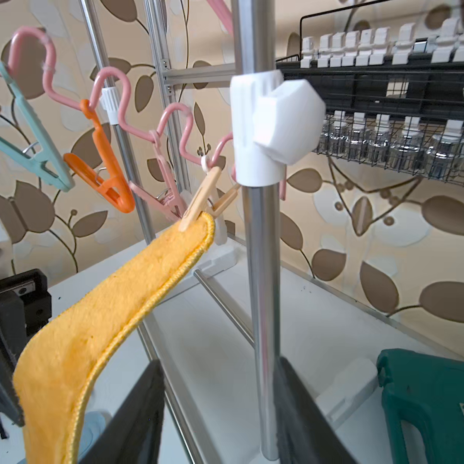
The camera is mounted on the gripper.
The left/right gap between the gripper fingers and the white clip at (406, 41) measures 16 cm right.
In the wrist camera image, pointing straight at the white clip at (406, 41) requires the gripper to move up.
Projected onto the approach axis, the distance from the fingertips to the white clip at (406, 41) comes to 20 cm.
